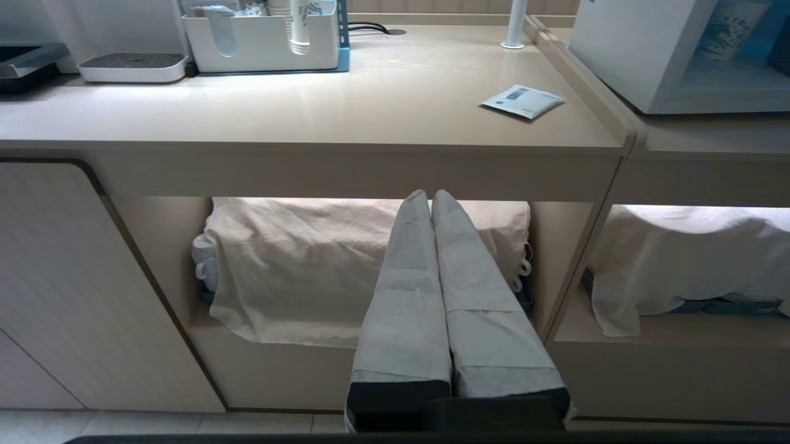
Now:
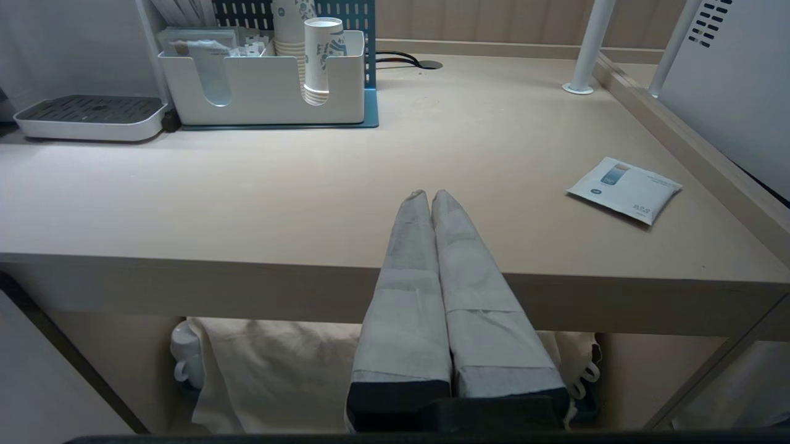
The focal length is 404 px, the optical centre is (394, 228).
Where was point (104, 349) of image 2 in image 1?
[146, 238]
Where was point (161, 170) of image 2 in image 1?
[187, 98]
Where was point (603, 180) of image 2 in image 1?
[508, 97]
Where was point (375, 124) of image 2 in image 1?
[346, 69]
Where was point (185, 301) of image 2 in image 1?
[208, 179]
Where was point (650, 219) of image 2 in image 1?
[532, 116]
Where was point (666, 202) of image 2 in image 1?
[550, 108]
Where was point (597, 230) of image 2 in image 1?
[494, 124]
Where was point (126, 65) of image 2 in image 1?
[157, 28]
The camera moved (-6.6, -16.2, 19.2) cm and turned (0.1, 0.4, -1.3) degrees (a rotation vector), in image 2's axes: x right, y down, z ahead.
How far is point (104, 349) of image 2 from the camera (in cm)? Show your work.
In image 1: (146, 238)
Lens distortion: small
Without the rotation = (146, 238) rotated by (-0.1, -0.4, 1.3) degrees = (142, 233)
Disparity in y = 233 - 349 = -116 px
Pixels from centre = 233 - 228 = 5 px
Depth = (focal length × move down - pixels from centre × move ahead) / disparity = (404 × (-16.2) - 5 × 19.2) / (-116) = (-6544.8 - 96) / (-116) = -6640.8 / (-116) = 57.2 cm
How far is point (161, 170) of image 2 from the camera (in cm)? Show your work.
In image 1: (187, 98)
Lens distortion: small
Without the rotation = (187, 98) rotated by (-0.1, -0.4, 1.3) degrees = (187, 94)
Disparity in y = 94 - 170 = -76 px
Pixels from centre = 94 - 228 = -134 px
Depth = (focal length × move down - pixels from centre × move ahead) / disparity = (404 × (-16.2) - (-134) × 19.2) / (-76) = (-6544.8 - (-2572.8)) / (-76) = -3972 / (-76) = 52.3 cm
